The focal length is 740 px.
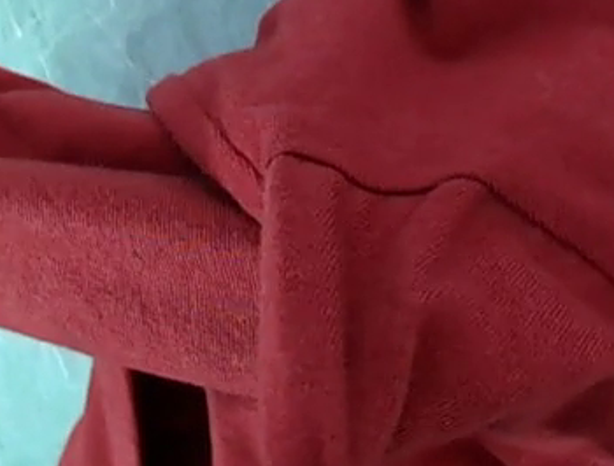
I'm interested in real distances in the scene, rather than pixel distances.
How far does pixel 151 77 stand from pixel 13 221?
0.17 metres

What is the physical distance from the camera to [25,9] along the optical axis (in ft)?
1.07

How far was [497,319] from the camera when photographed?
114mm

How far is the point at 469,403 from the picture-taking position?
0.374 ft

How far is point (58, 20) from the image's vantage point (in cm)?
31.1

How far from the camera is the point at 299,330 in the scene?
0.10 m

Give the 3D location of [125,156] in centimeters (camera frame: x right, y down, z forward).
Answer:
(-3.9, -1.6, 15.4)

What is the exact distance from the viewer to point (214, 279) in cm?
11.7

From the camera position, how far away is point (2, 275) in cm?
12.5

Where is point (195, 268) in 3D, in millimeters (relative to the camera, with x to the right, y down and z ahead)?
(-18, 6, 118)

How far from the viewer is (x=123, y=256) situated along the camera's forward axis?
12.1 centimetres

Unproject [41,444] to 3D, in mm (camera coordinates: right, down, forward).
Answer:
(-128, 105, 332)

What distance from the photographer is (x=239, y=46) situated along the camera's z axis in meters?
0.26
